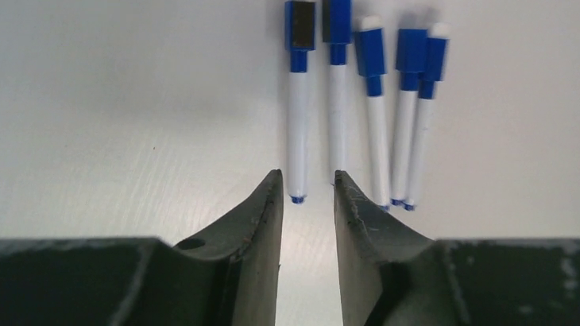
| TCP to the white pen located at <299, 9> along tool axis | 6 centimeters |
